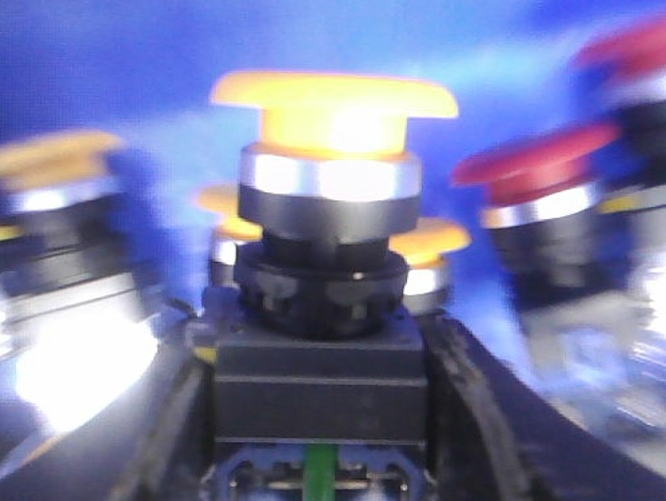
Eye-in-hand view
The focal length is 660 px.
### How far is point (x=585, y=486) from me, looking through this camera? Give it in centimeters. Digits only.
6.7

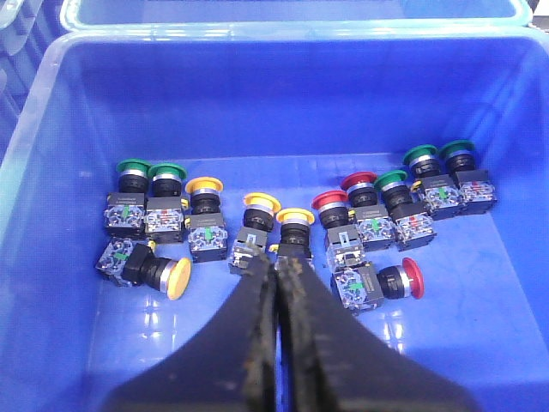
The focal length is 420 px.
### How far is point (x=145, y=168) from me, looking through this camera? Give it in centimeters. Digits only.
43.0

